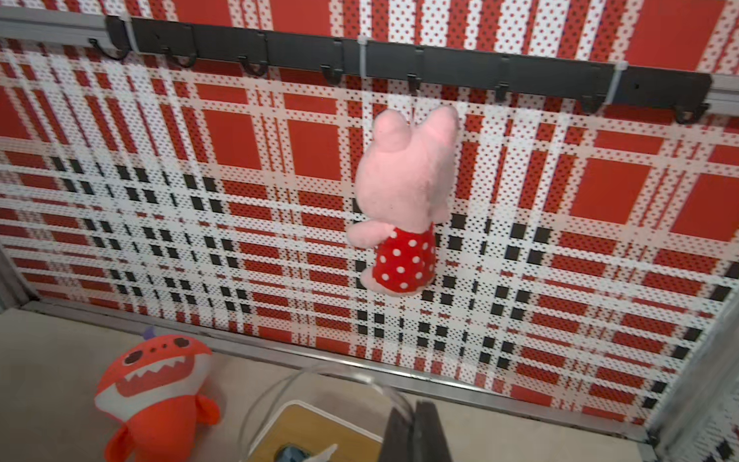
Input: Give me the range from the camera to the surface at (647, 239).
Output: 36.7 centimetres.
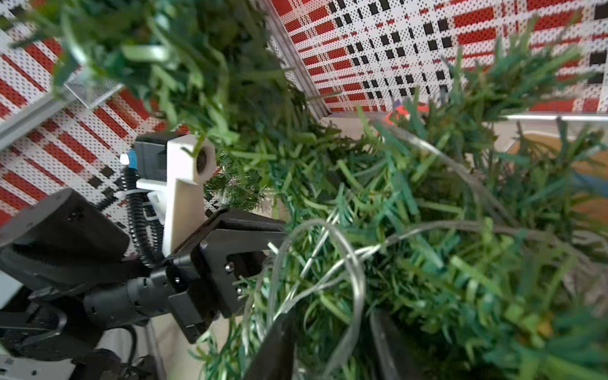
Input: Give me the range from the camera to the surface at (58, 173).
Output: 60.8 centimetres.
